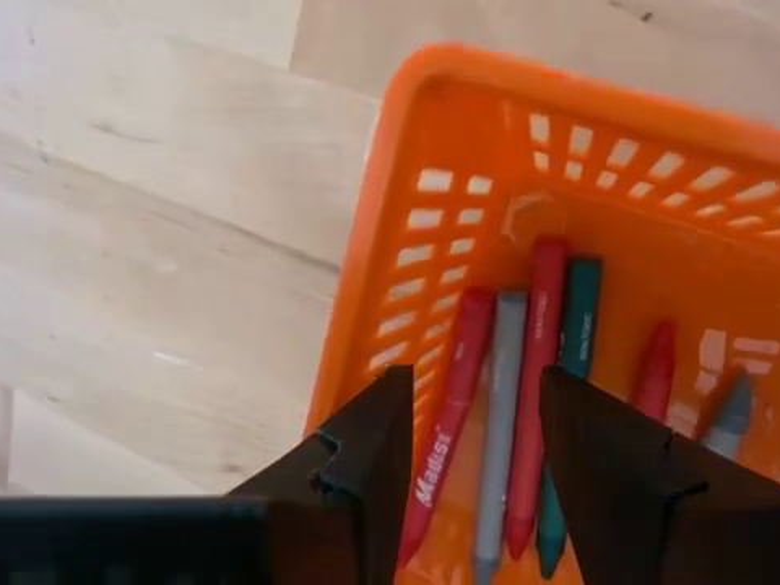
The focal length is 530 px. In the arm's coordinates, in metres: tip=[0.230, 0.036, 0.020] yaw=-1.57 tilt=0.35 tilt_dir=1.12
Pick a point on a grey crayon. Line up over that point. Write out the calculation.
Grey crayon: at (511, 309)
Going straight down, the gripper lands at: (508, 350)
Error right in the picture ≈ 0.000 m
Error up in the picture ≈ 0.011 m
Picture right, in the arm's axes = (cos(yaw), sin(yaw)) = (cos(-1.57), sin(-1.57)) = (0.001, -1.000)
Picture up, in the arm's axes = (-sin(yaw), cos(yaw)) = (1.000, 0.001)
Move = error right · picture right + error up · picture up = 0.000 · (0.001, -1.000) + 0.011 · (1.000, 0.001) = (0.011, 0.000) m
Goal = tip + move = (0.230, 0.036) + (0.011, 0.000) = (0.241, 0.036) m
Length of the move = √(0.011² + 0.000²) = 0.011 m
Already lined up (within 0.02 m)? 0.011 < 0.02, so yes
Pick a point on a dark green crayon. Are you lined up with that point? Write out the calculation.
Dark green crayon: at (587, 267)
Going straight down, the gripper lands at: (508, 350)
Error right in the picture ≈ 0.018 m
Error up in the picture ≈ 0.022 m
Picture right, in the arm's axes = (cos(yaw), sin(yaw)) = (cos(-1.57), sin(-1.57)) = (0.001, -1.000)
Picture up, in the arm's axes = (-sin(yaw), cos(yaw)) = (1.000, 0.001)
Move = error right · picture right + error up · picture up = 0.018 · (0.001, -1.000) + 0.022 · (1.000, 0.001) = (0.022, -0.018) m
Goal = tip + move = (0.230, 0.036) + (0.022, -0.018) = (0.252, 0.018) m
Length of the move = √(0.022² + (-0.018)²) = 0.028 m
Lined up (within 0.02 m)? 0.028 ≥ 0.02, so no
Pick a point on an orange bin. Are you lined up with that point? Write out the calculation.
Orange bin: at (771, 234)
Going straight down, the gripper lands at: (508, 350)
Error right in the picture ≈ 0.056 m
Error up in the picture ≈ 0.031 m
Picture right, in the arm's axes = (cos(yaw), sin(yaw)) = (cos(-1.57), sin(-1.57)) = (0.001, -1.000)
Picture up, in the arm's axes = (-sin(yaw), cos(yaw)) = (1.000, 0.001)
Move = error right · picture right + error up · picture up = 0.056 · (0.001, -1.000) + 0.031 · (1.000, 0.001) = (0.031, -0.056) m
Goal = tip + move = (0.230, 0.036) + (0.031, -0.056) = (0.261, -0.020) m
Length of the move = √(0.031² + (-0.056)²) = 0.064 m
Lined up (within 0.02 m)? 0.064 ≥ 0.02, so no
